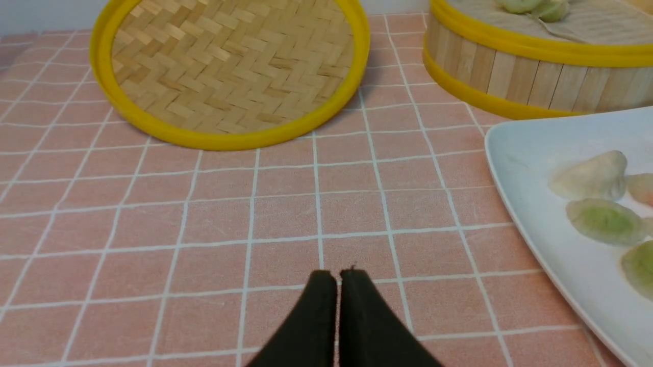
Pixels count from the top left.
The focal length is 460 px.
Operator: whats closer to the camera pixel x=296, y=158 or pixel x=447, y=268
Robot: Pixel x=447, y=268
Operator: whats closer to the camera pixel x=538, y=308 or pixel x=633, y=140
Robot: Pixel x=538, y=308
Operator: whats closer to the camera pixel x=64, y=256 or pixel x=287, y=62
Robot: Pixel x=64, y=256
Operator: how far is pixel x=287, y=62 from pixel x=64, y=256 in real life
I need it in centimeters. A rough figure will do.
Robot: Approx. 24 cm
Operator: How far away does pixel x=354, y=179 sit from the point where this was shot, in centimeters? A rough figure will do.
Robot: Approx. 35 cm
